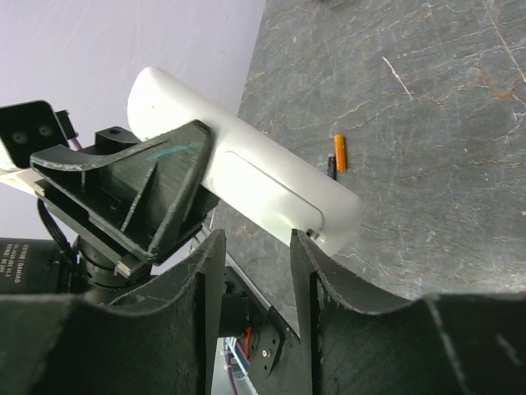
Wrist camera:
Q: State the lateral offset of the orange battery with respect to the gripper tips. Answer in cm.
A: right: 9.4
